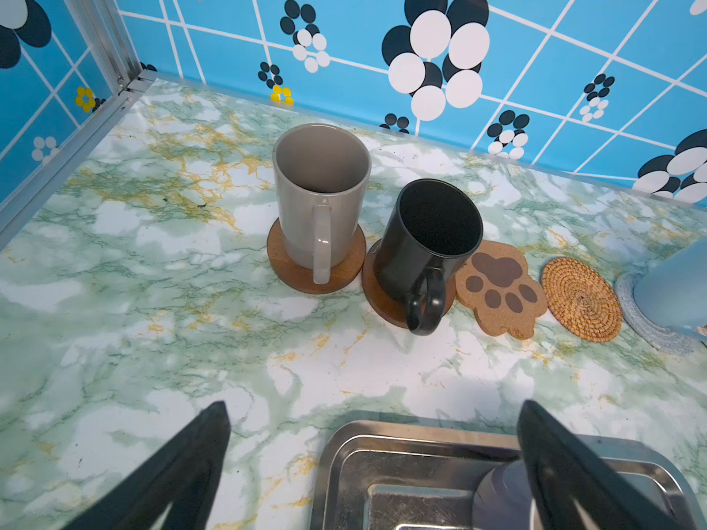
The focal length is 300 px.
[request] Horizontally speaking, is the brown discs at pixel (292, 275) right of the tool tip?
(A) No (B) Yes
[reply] A
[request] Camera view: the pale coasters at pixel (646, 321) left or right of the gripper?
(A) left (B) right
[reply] B
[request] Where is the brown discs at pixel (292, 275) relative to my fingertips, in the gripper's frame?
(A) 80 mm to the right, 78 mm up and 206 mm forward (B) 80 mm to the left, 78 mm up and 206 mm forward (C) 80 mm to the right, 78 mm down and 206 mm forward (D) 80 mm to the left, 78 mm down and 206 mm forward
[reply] D
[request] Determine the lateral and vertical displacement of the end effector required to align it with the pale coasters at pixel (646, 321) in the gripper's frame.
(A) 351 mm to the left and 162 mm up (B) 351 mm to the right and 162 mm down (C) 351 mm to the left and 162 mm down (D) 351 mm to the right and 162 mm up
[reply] B
